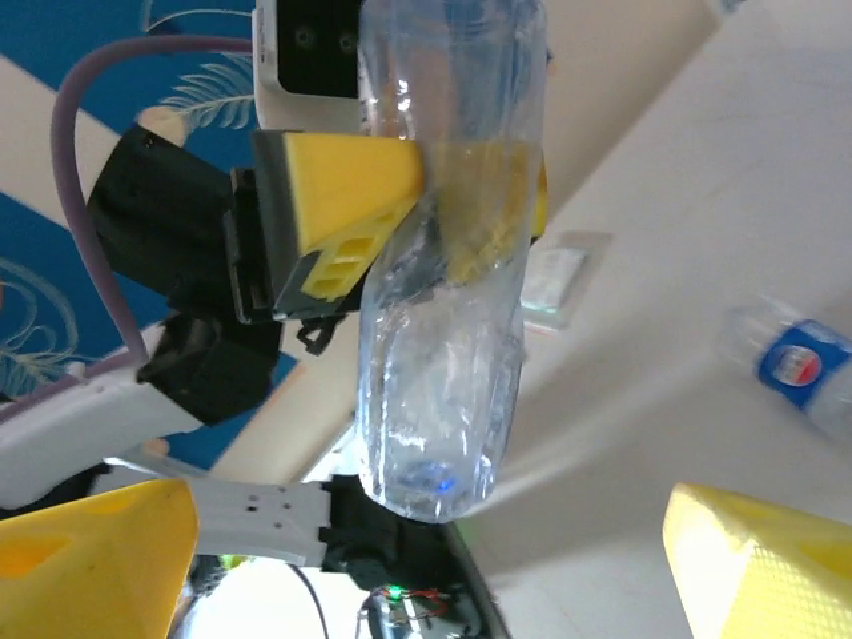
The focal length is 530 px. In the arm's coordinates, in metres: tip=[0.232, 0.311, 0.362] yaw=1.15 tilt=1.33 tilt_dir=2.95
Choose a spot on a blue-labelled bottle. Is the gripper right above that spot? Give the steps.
Blue-labelled bottle: pixel (799, 366)
Going straight down, the gripper lands: below the picture
Gap right in the picture ≈ 0.059 m
Gap up in the picture ≈ 0.176 m
Picture right, in the arm's axes = (cos(yaw), sin(yaw)) = (cos(1.15), sin(1.15)) = (0.408, 0.913)
Picture up, in the arm's axes = (-sin(yaw), cos(yaw)) = (-0.913, 0.408)
Move = gap right × picture right + gap up × picture up = 0.059 × (0.408, 0.913) + 0.176 × (-0.913, 0.408) = (-0.137, 0.126) m
Goal = tip + move = (0.232, 0.311) + (-0.137, 0.126) = (0.095, 0.437) m
Distance to move = √((-0.137)² + 0.126²) = 0.186 m
Lined up (within 0.02 m)? 0.186 ≥ 0.02, so no
